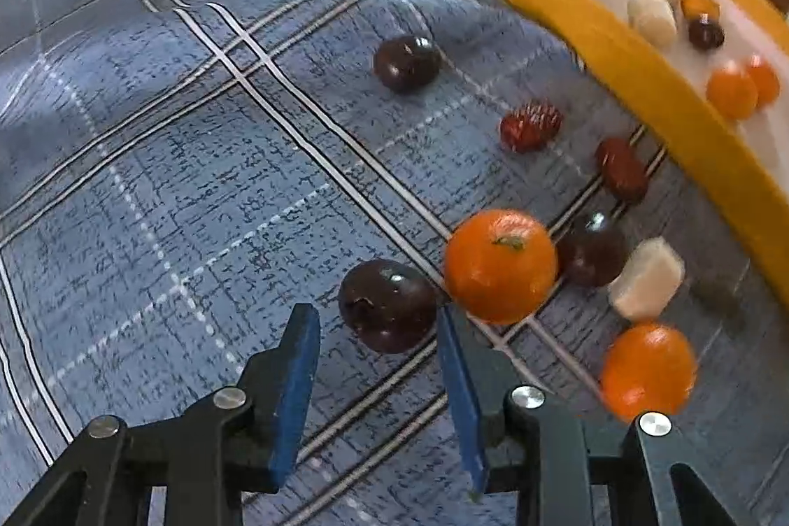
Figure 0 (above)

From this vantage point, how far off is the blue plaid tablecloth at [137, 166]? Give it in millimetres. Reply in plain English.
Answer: The z-distance from the camera to the blue plaid tablecloth at [137, 166] is 159 millimetres.
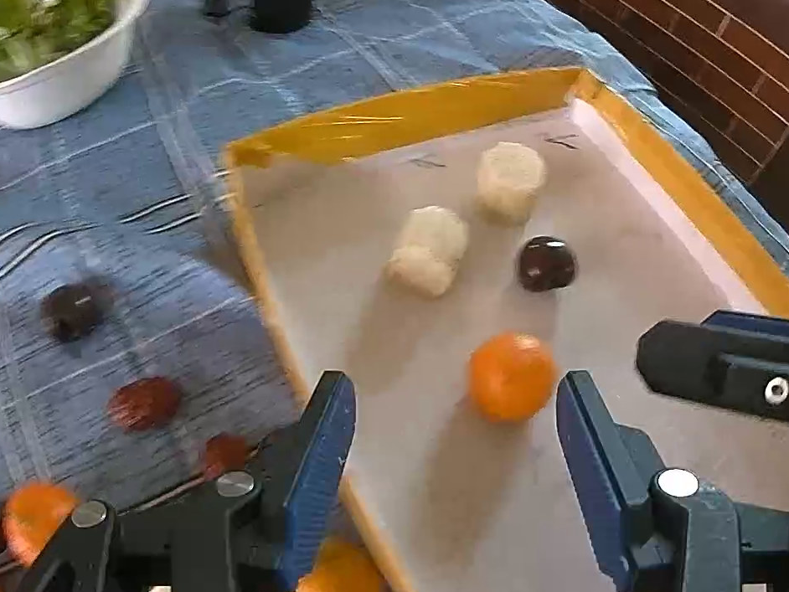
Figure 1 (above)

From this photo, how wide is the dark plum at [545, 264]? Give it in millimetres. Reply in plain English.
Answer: Edge to edge, the dark plum at [545, 264] spans 30 millimetres.
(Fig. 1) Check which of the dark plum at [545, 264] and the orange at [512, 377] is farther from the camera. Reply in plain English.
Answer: When the dark plum at [545, 264] and the orange at [512, 377] are compared by camera distance, the farther is the dark plum.
